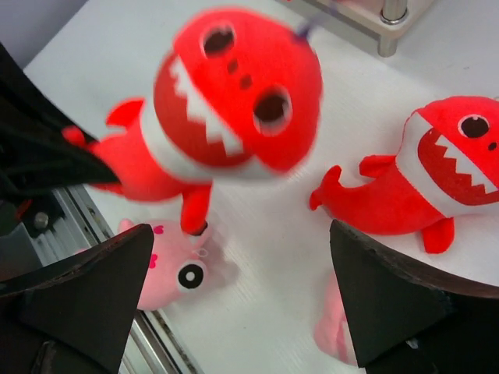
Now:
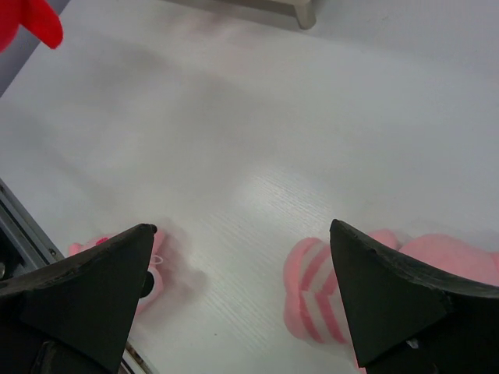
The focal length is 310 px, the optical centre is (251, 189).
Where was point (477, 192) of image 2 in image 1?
out of view
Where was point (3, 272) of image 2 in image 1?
[46, 221]
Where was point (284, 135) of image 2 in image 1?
[342, 162]
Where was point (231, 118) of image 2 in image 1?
hidden
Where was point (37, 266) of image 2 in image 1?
[77, 225]
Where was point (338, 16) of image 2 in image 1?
[420, 52]
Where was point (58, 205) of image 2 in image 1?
hidden
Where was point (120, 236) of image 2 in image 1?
on the gripper
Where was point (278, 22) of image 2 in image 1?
[357, 41]
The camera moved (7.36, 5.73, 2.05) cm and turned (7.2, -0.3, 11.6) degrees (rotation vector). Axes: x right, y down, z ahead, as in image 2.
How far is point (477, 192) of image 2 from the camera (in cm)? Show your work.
Same point in image 1: out of view, so can't triangulate
Depth ~ 28.8 cm
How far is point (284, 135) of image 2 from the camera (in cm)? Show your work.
Same point in image 1: (342, 162)
Lens distortion: small
With the camera's turn undone = (342, 162) rotated by (-7.2, 0.3, -11.6) degrees = (340, 183)
Parallax in x = 340 - 284 = 56 px
Pixels from centre = 340 - 251 = 89 px
Depth = (focal length * move right - pixels from centre * move ahead) / parallax = (310 * 7.36 - 89 * 2.05) / 56 = (2281.6 - 182.45) / 56 = 2099.15 / 56 = 37.5 cm
